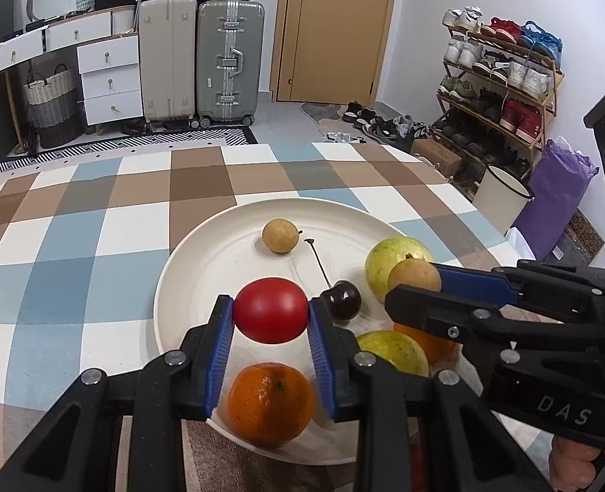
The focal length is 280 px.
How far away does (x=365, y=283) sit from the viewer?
234 mm

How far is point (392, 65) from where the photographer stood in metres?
2.23

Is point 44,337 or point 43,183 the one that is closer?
point 44,337

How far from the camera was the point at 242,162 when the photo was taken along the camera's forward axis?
346 mm

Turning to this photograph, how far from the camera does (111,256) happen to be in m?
0.20

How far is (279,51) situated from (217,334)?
7.803 ft

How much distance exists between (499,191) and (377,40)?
1838 millimetres

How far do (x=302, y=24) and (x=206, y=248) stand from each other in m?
2.32

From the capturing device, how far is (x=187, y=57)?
123.6cm

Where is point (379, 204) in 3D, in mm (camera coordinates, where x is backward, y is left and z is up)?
(-333, -94, 49)

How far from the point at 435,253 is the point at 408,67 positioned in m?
2.52

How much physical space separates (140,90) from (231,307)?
1.75 meters

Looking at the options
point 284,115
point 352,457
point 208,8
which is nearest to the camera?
point 352,457

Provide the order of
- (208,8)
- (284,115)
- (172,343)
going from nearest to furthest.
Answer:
(172,343)
(208,8)
(284,115)

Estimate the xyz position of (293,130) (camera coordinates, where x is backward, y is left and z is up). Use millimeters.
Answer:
(-1708, 45, 738)

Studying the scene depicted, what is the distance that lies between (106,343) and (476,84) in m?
2.10

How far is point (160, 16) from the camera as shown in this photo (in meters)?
0.99

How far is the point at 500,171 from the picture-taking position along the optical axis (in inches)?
45.64

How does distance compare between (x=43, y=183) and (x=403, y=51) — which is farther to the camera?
(x=403, y=51)

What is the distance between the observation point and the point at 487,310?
0.10 metres

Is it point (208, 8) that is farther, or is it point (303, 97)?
point (303, 97)

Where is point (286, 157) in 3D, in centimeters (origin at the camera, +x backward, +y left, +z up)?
(-37.2, 2.0, 11.9)

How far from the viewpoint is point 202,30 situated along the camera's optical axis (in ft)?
3.73
